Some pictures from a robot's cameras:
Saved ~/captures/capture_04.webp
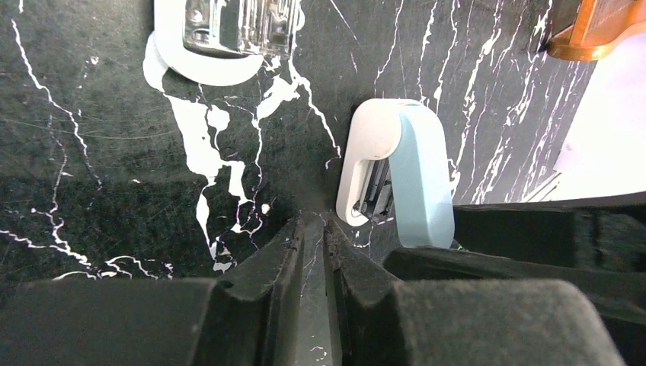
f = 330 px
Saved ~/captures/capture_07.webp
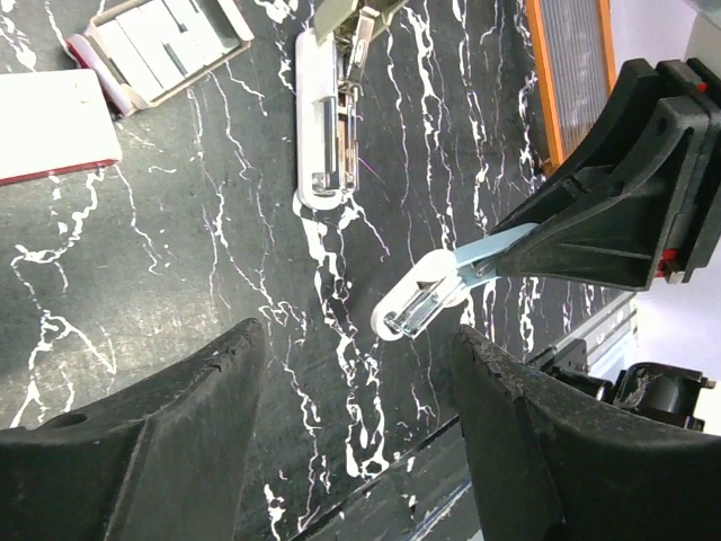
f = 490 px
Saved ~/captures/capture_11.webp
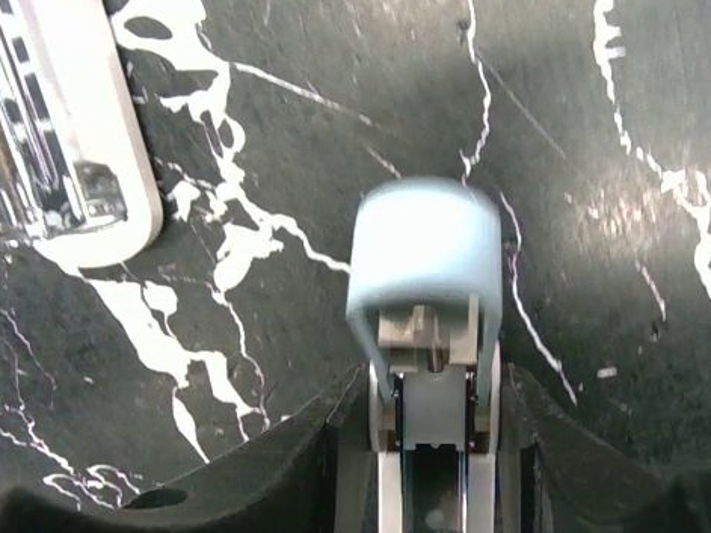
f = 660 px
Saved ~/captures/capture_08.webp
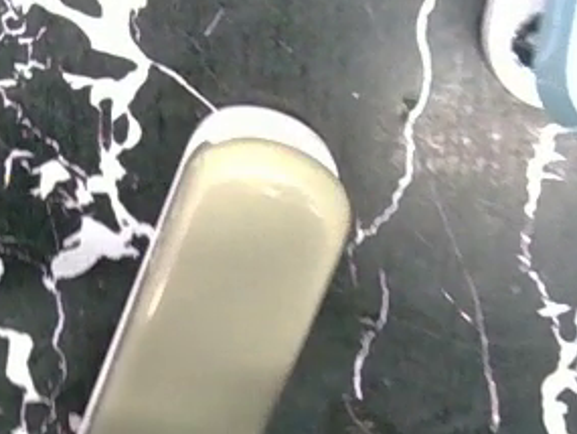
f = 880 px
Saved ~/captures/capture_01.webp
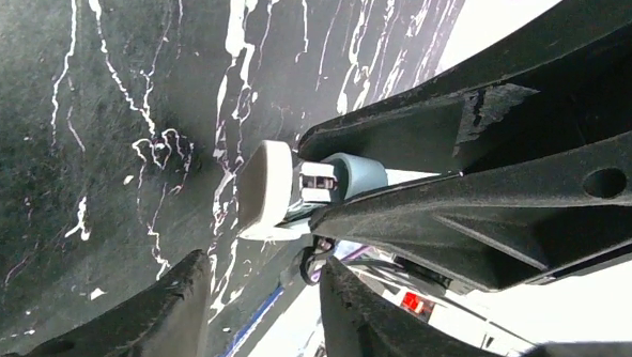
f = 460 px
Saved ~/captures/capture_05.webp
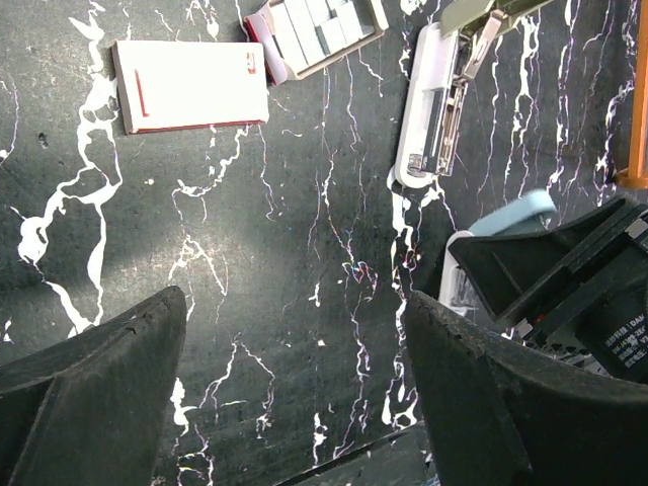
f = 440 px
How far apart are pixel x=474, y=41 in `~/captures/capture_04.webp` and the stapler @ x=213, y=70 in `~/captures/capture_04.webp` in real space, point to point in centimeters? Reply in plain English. Around 17.1 cm.
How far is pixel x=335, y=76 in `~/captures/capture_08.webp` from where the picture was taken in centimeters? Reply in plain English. Around 17.1 cm.
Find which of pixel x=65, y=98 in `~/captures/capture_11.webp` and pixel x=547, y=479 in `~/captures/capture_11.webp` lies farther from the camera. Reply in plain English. It's pixel x=65, y=98 in `~/captures/capture_11.webp`.
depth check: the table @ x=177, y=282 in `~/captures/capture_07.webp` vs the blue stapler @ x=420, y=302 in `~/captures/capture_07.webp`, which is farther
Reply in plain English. It's the blue stapler.
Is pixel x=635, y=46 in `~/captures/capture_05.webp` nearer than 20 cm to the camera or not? no
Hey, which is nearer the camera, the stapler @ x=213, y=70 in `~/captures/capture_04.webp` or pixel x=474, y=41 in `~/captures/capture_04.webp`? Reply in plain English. Going with the stapler @ x=213, y=70 in `~/captures/capture_04.webp`.
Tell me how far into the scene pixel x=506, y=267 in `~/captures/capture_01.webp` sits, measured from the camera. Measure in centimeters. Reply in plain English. I'd say 17.4 cm.
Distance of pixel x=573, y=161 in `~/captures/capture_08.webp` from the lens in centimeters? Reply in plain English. Maybe 17.9 cm.
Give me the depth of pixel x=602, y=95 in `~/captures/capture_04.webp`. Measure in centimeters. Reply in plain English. Looks like 45.0 cm.
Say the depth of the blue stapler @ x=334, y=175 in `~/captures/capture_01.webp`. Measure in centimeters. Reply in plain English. Depth: 15.7 cm.
